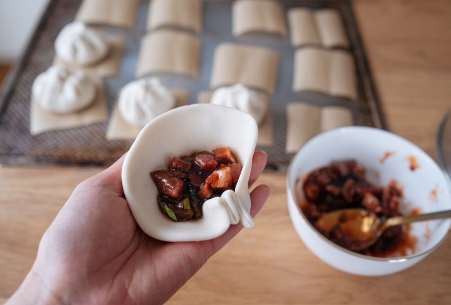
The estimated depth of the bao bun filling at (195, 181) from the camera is 13.7 in.
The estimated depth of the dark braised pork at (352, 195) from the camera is 16.2 in.
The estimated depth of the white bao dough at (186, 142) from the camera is 14.2 in.
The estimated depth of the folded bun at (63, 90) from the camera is 19.3 in.
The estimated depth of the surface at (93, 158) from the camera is 18.2 in.
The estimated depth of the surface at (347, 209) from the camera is 16.0 in.
